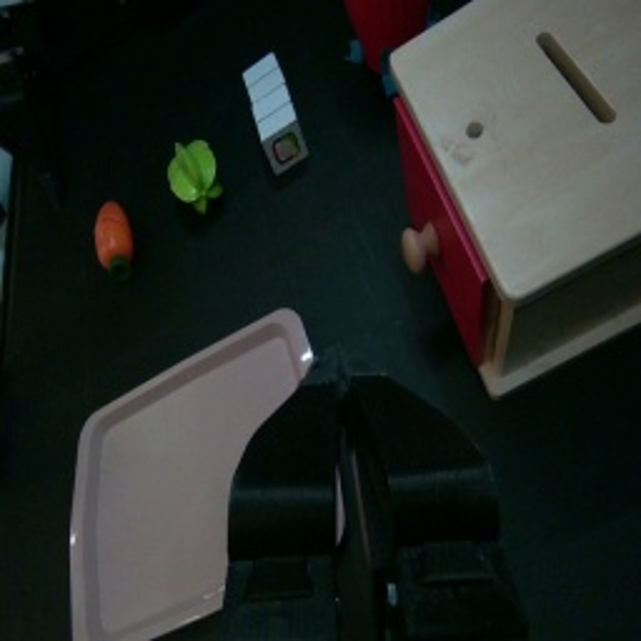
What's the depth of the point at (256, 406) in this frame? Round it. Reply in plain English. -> The point at (256, 406) sits about 32 cm away.
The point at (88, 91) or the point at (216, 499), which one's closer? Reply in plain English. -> The nearer one is the point at (216, 499).
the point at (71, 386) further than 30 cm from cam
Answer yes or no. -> Yes
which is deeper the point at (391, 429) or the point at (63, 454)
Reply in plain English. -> I think the point at (63, 454).
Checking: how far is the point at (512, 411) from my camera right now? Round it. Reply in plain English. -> It's roughly 26 cm from the lens.
